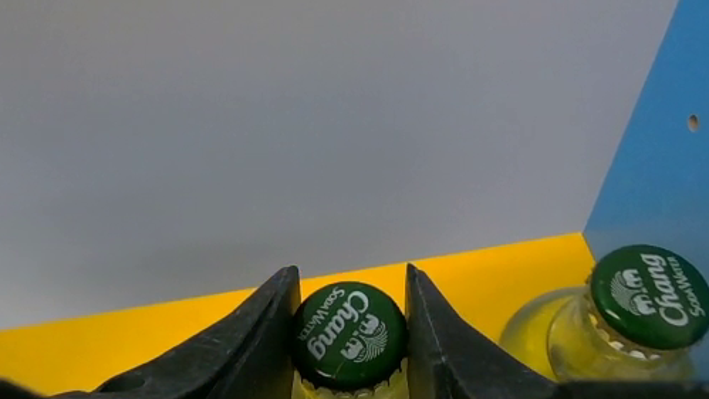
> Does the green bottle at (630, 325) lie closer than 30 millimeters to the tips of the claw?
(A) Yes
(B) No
B
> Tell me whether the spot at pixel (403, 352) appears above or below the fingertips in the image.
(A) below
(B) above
A
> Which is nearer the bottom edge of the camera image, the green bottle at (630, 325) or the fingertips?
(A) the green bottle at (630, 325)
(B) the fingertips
A
